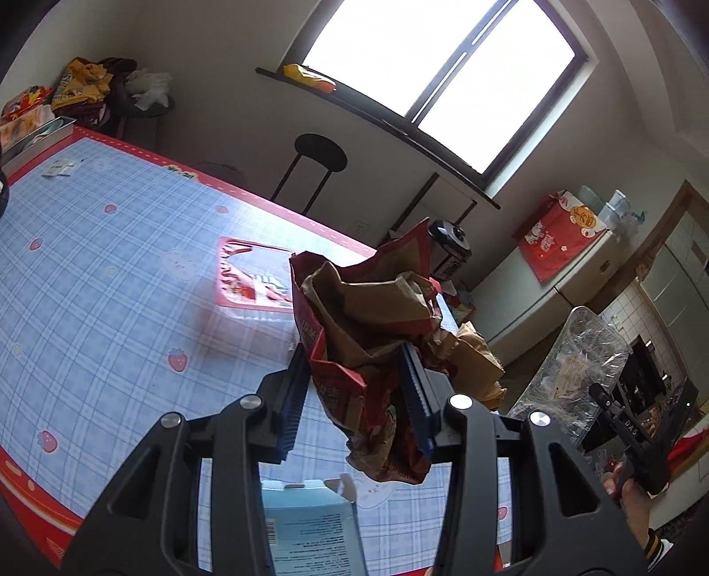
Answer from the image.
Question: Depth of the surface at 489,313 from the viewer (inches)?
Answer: Its depth is about 67.8 inches.

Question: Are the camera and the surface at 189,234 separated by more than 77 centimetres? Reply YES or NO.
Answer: NO

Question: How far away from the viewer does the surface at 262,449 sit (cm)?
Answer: Roughly 6.2 centimetres from the viewpoint.

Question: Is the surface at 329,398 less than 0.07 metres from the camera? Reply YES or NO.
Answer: NO

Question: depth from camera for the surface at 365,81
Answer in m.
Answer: It's roughly 1.100 metres from the lens.

